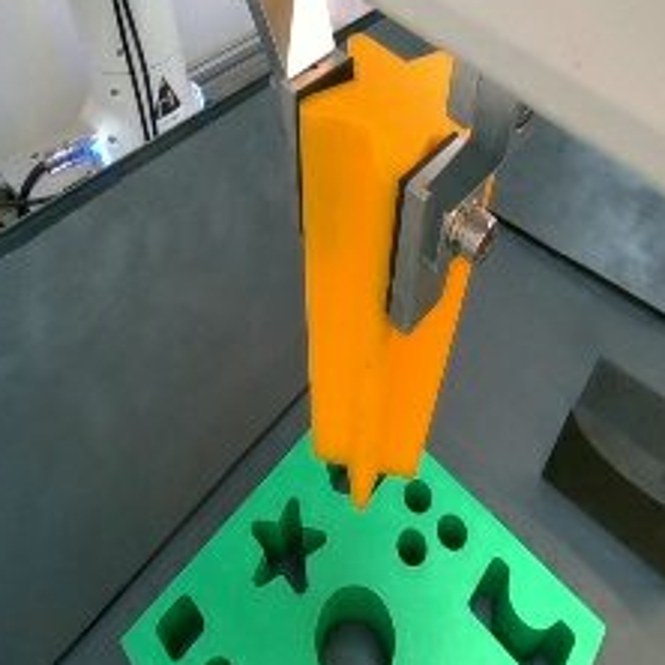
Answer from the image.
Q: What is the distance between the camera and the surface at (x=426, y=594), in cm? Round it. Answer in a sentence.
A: The surface at (x=426, y=594) sits about 32 centimetres away.
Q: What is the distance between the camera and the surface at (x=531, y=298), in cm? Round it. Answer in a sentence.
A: The surface at (x=531, y=298) sits about 54 centimetres away.
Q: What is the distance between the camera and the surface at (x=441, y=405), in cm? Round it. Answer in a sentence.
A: The surface at (x=441, y=405) sits about 46 centimetres away.
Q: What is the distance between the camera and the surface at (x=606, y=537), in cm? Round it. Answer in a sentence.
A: The surface at (x=606, y=537) sits about 39 centimetres away.
